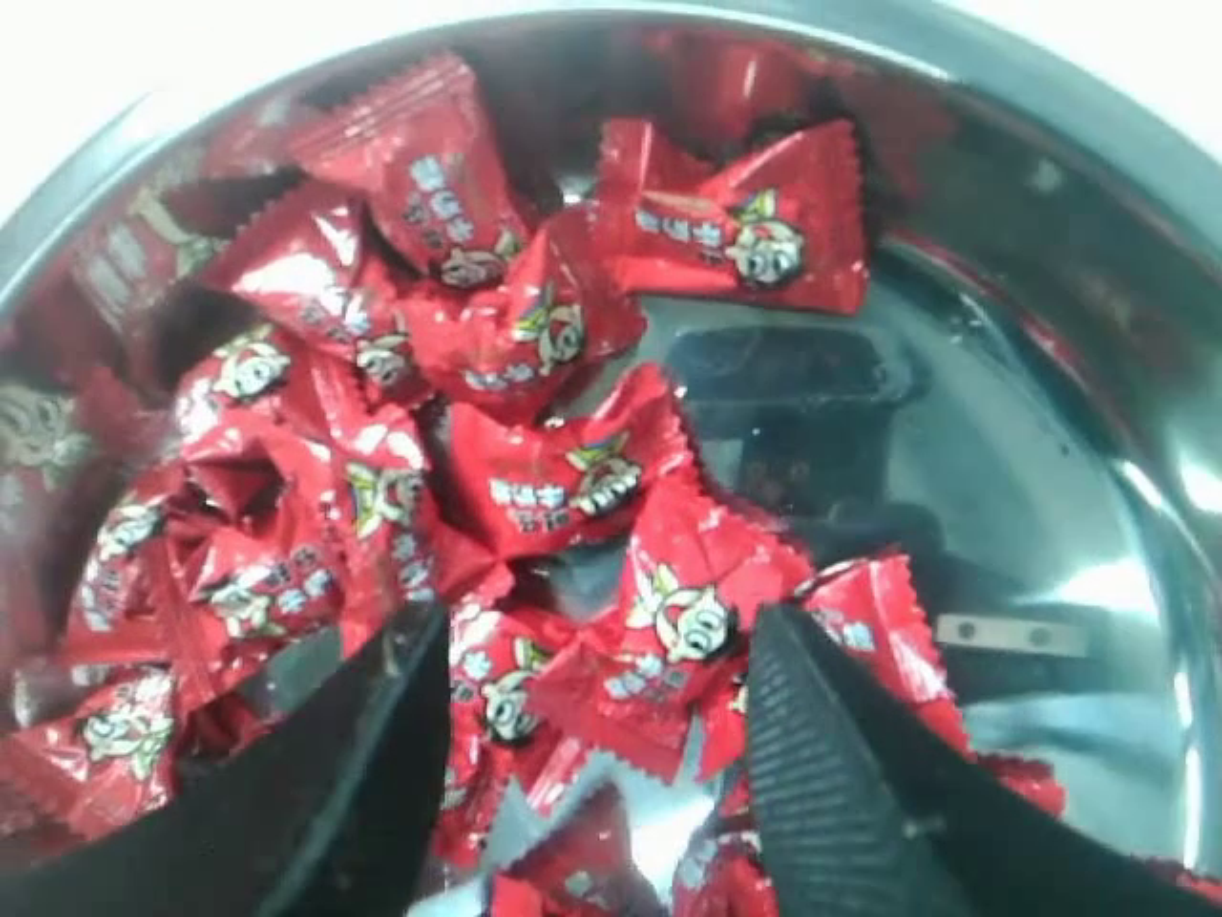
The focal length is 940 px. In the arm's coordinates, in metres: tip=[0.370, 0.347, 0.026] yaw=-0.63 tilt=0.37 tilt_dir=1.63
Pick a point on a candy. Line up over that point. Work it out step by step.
Candy: at (678, 619)
Where the gripper would land: (634, 624)
Gap right in the picture ≈ 0.007 m
Gap up in the picture ≈ 0.001 m
Picture right, in the arm's axes = (cos(yaw), sin(yaw)) = (cos(-0.63), sin(-0.63)) = (0.808, -0.589)
Picture up, in the arm's axes = (-sin(yaw), cos(yaw)) = (0.589, 0.808)
Move = gap right · picture right + gap up · picture up = 0.007 · (0.808, -0.589) + 0.001 · (0.589, 0.808) = (0.006, -0.003) m
New position = tip + move = (0.370, 0.347) + (0.006, -0.003) = (0.376, 0.344) m
Distance to move = √(0.006² + (-0.003)²) = 0.007 m
Lined up before the move (within 0.02 m)? 0.007 < 0.02, so yes
